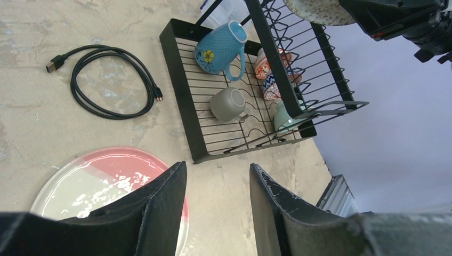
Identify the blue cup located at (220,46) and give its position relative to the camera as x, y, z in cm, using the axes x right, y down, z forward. -1.7, -16.8, 46.9
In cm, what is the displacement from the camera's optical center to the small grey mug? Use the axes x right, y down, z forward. -0.1, -5.5, 46.4
